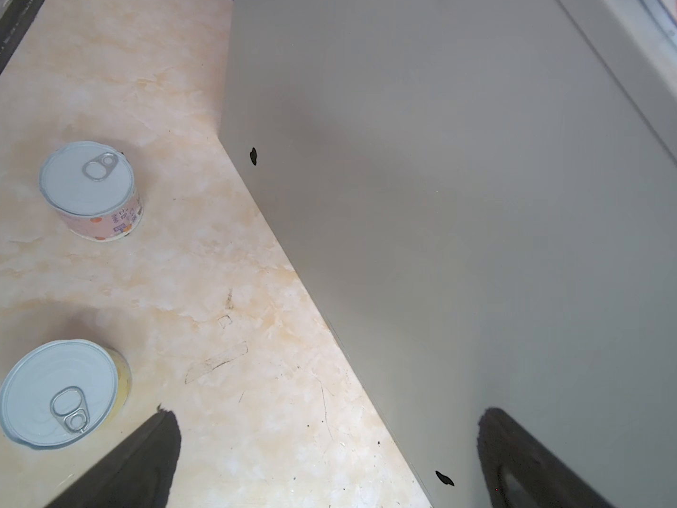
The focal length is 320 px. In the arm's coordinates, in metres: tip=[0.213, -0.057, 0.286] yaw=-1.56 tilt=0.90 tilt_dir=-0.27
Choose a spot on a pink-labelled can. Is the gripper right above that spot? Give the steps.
Pink-labelled can: pixel (88, 188)
Where the gripper would land: (236, 400)
Error right in the image ≈ -0.157 m
Error up in the image ≈ 0.173 m
Image right, in the arm's axes = (cos(yaw), sin(yaw)) = (cos(-1.56), sin(-1.56)) = (0.011, -1.000)
Image up, in the arm's axes = (-sin(yaw), cos(yaw)) = (1.000, 0.011)
Move = error right × image right + error up × image up = -0.157 × (0.011, -1.000) + 0.173 × (1.000, 0.011) = (0.171, 0.159) m
Target = tip + move = (0.213, -0.057) + (0.171, 0.159) = (0.384, 0.102) m
Length of the move = √(0.171² + 0.159²) = 0.233 m
Lined up (within 0.02 m)? 0.233 ≥ 0.02, so no
